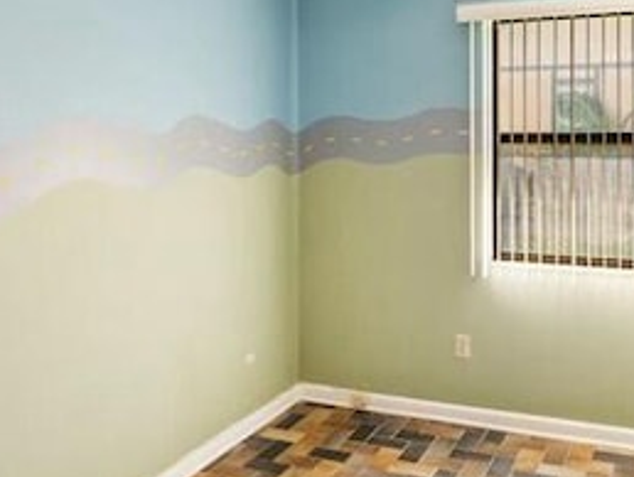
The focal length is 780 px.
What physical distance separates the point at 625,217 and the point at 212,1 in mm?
2138

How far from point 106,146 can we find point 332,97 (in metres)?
1.42

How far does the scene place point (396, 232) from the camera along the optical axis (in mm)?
4043

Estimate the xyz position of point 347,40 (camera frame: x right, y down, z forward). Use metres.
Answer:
(0.17, -1.05, 4.02)

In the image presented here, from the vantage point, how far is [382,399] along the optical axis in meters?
4.21

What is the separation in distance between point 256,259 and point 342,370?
0.79 meters

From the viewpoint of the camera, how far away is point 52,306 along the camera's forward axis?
2.92 m

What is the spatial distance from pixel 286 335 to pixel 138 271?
123cm

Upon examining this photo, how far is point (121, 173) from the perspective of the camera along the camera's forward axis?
124 inches

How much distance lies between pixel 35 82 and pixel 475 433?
8.36 feet

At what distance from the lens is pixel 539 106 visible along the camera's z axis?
11.8 feet

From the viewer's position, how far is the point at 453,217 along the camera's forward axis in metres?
3.88

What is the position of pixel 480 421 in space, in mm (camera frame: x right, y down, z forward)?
(831, 898, 3971)

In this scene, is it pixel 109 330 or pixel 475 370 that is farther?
pixel 475 370

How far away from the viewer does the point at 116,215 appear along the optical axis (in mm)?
3140

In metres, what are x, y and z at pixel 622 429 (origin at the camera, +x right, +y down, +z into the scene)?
(1.43, 0.88, 3.63)

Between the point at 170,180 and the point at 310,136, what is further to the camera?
the point at 310,136

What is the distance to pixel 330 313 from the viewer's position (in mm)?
4289

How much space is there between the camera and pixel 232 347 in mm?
3885

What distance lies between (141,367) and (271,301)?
968mm
